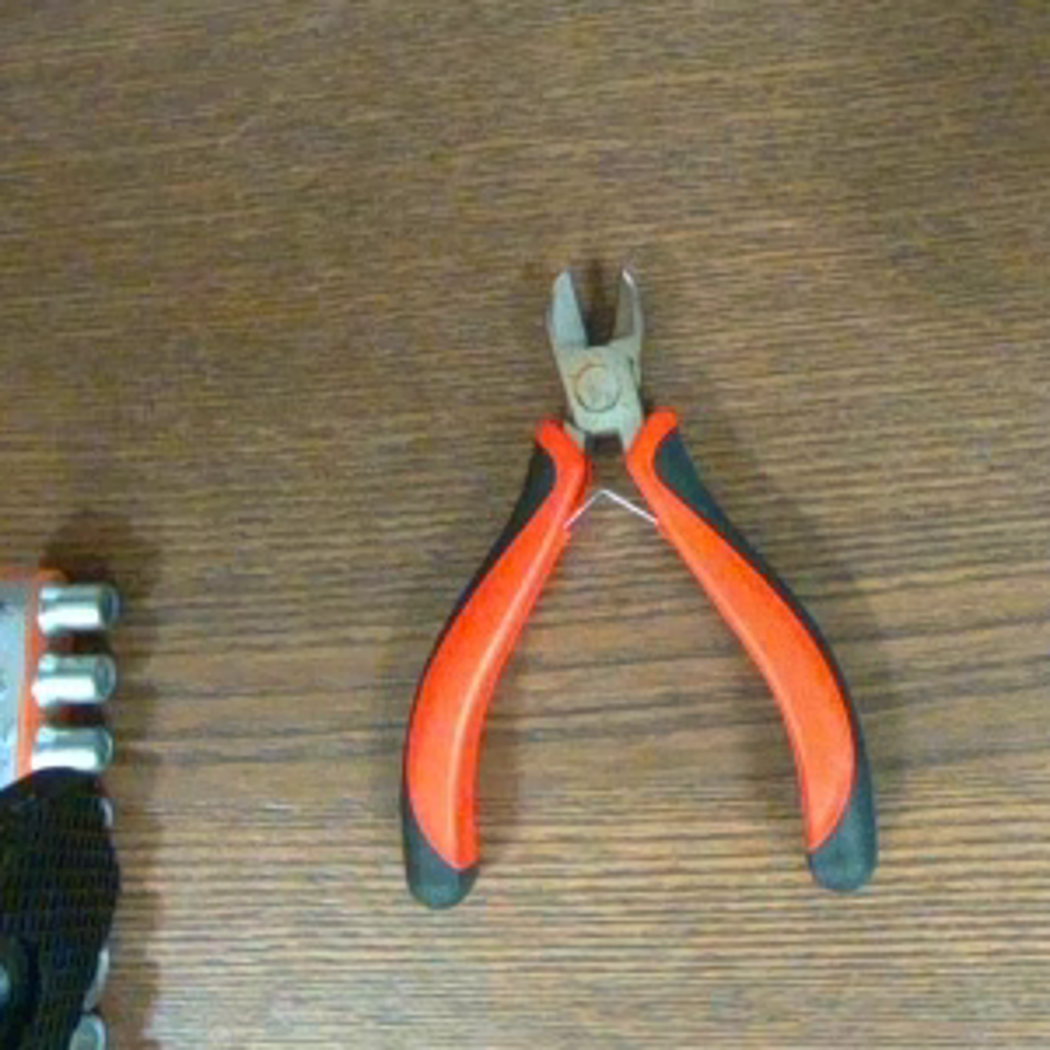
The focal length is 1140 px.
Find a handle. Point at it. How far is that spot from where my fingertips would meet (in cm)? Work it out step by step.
Where the fingertips would meet: pixel (647, 825), depth ≈ 9.5 cm
Handle: pixel (782, 642), depth ≈ 18.1 cm
Forward = object depth - fingertip depth = 18.1 - 9.5 = 8.6 cm
Right of the fingertips ≈ 2.1 cm
Down from the fingertips ≈ 0.1 cm
Distance = √(forward² + right² + down²) = √(8.6² + 2.1² + 0.1²) = 8.9 cm
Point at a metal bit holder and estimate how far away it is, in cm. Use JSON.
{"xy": [43, 617], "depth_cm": 19.8}
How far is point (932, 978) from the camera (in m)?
0.183
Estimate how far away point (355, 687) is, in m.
0.202
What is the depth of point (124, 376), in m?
0.216
